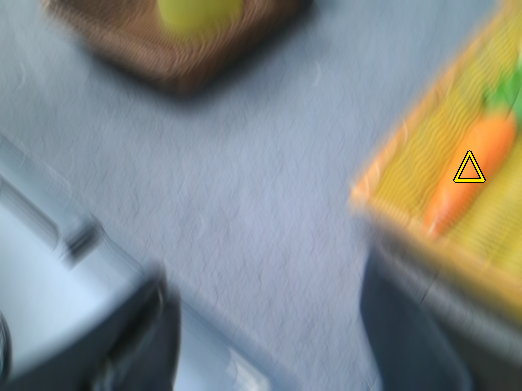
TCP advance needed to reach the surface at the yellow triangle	21.7 centimeters
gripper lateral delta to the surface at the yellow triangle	right: 16.7 centimeters
